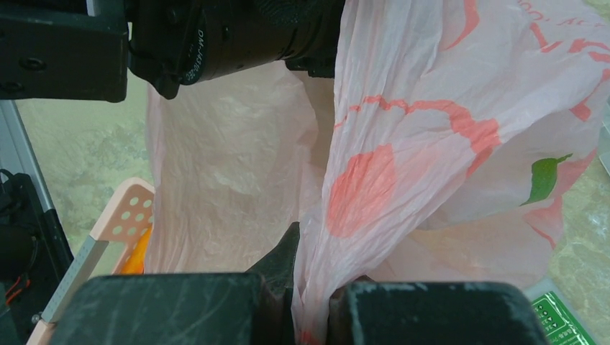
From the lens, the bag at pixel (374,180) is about 9.3 centimeters away.
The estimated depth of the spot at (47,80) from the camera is 9.8 centimeters.
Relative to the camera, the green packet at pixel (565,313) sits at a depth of 21.3 centimeters.
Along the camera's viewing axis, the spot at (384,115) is 10.2 centimeters out.
